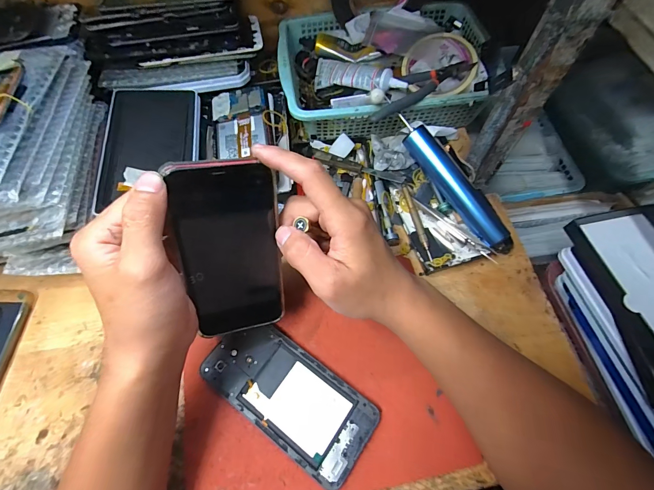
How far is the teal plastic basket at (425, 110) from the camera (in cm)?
43.3
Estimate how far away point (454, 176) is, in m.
0.344
